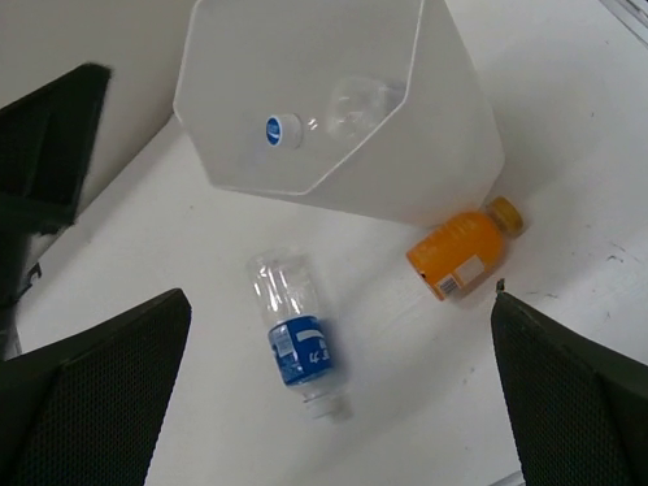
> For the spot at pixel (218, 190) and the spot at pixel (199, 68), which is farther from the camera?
The spot at pixel (218, 190)
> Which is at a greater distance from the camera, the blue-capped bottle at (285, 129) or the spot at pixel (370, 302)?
The spot at pixel (370, 302)
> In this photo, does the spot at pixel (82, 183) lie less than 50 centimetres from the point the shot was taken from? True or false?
True
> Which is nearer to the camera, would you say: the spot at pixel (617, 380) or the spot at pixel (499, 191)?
The spot at pixel (617, 380)
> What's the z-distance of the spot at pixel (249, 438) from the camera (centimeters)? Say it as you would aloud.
Sixty-nine centimetres
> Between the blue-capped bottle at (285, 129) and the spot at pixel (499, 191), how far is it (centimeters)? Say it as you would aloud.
Twenty-four centimetres
